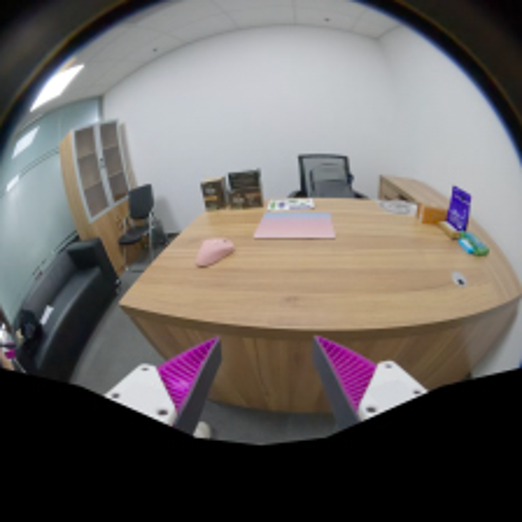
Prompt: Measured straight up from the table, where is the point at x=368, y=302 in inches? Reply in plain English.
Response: Relative to the table, the height of the point at x=368, y=302 is 0.0 inches.

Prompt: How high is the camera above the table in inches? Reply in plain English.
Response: The lens's height over the table is 12.0 inches.

